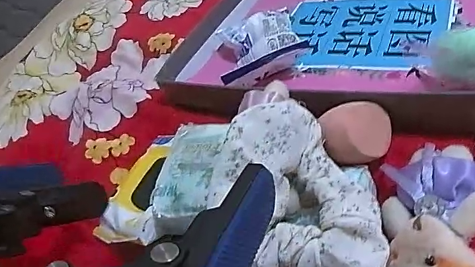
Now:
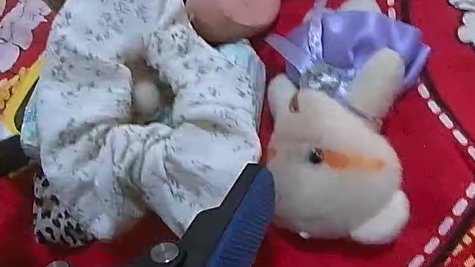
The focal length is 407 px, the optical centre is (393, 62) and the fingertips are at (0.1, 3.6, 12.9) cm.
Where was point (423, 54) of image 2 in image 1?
out of view
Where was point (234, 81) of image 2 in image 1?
[369, 201]
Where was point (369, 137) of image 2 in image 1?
[465, 250]
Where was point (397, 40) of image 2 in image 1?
out of view
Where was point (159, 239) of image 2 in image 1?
out of view
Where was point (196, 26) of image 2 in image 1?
[326, 148]
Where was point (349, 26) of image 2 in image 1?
[453, 171]
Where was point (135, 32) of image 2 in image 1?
[295, 153]
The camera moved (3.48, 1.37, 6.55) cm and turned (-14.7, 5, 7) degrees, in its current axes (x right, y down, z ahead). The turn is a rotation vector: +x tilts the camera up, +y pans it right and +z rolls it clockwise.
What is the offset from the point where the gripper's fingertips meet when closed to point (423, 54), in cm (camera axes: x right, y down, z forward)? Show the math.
Same point in image 1: out of view, so can't triangulate
Depth by eye ≈ 17.1 cm
Right of the camera = (x − centre x) × depth / focal length = (423 − 393) × 17.1 / 407 = 1.3 cm
Down from the camera = (y − centre y) × depth / focal length = (54 − 62) × 17.1 / 407 = -0.3 cm
From the fingertips = (right, down, depth) − fingertips = (1.3, -0.3, 17.1) − (0.1, 3.6, 12.9) = (1.2, -3.9, 4.2) cm
Between the fingers? no
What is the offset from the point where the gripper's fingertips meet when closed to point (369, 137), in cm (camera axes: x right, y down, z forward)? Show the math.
Same point in image 1: (465, 250)
Lens distortion: too large to triangulate
Depth by eye ≈ 13.3 cm
Right of the camera = (x − centre x) × depth / focal length = (369 − 393) × 13.3 / 407 = -0.8 cm
Down from the camera = (y − centre y) × depth / focal length = (137 − 62) × 13.3 / 407 = 2.5 cm
From the fingertips = (right, down, depth) − fingertips = (-0.8, 2.5, 13.3) − (0.1, 3.6, 12.9) = (-0.9, -1.1, 0.4) cm
Between the fingers? maybe
